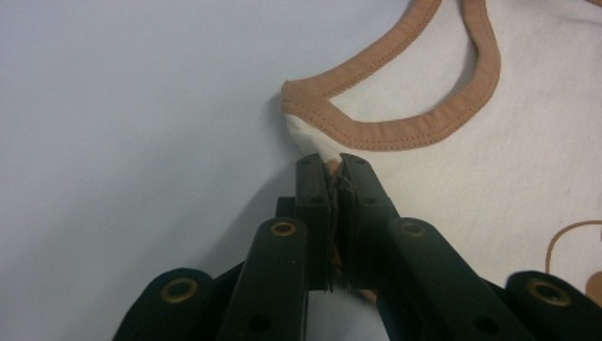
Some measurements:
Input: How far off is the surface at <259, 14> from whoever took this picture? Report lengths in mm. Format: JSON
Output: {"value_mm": 141}
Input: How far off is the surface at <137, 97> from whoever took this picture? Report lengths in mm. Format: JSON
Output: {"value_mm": 121}
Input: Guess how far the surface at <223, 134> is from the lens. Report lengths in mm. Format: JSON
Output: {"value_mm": 117}
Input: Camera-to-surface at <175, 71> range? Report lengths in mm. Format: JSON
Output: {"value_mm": 127}
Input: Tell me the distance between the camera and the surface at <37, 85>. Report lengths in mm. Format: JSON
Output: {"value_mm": 121}
